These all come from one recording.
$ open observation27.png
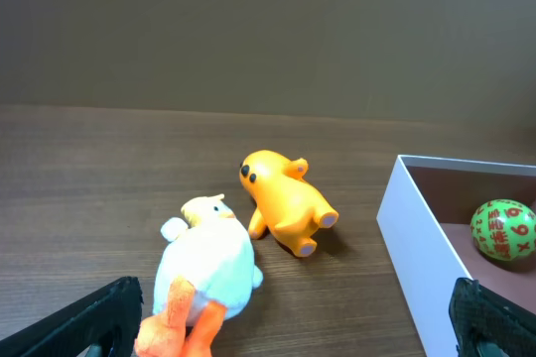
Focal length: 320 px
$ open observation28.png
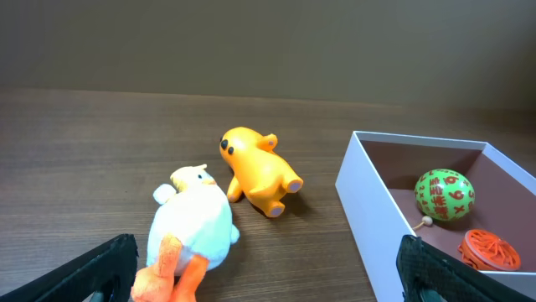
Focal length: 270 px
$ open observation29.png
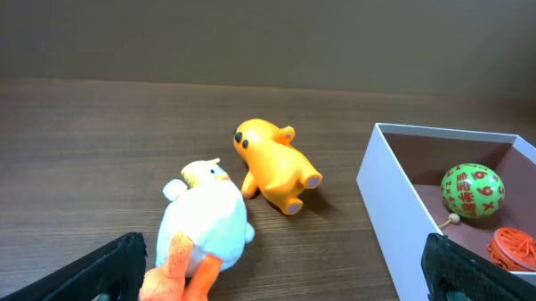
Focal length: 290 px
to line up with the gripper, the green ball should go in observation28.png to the left.
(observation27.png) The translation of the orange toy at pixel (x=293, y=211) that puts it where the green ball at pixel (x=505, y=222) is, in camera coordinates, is 215 millimetres right, 13 millimetres down and 18 millimetres forward.
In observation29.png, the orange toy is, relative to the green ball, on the left.
